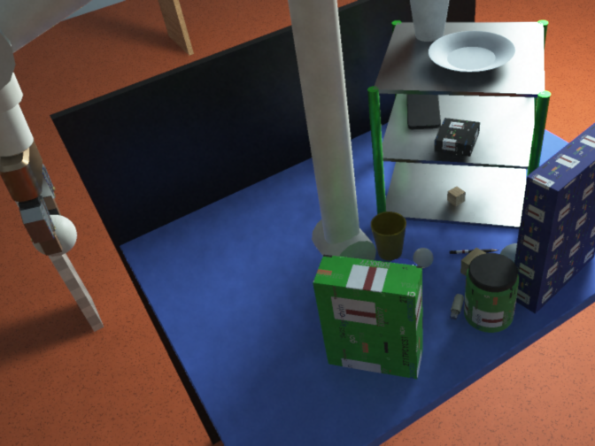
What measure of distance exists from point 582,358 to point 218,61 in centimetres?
156.6

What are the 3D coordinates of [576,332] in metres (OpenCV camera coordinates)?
(0.979, 0.383, 2.081)

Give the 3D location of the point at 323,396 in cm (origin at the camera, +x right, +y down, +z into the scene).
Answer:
(4.4, 29.1, 101.8)

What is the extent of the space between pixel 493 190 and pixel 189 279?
0.68 metres

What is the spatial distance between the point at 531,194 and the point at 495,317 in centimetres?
22.9

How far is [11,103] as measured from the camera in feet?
2.23

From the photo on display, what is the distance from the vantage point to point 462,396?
6.469 feet

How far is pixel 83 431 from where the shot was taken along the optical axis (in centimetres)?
209.5

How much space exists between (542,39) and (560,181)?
1.305ft

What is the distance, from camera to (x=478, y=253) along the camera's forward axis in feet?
3.78

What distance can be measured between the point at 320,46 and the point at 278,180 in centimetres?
67.4

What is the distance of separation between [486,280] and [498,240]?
257mm

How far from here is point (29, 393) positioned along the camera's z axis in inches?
88.47

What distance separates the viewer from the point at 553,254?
99.2cm

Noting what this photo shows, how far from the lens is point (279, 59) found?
131.6 cm

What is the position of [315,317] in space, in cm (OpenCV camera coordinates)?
(3.4, 17.8, 114.4)

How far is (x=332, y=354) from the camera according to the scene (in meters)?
1.04

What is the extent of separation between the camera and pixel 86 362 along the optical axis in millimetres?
2312
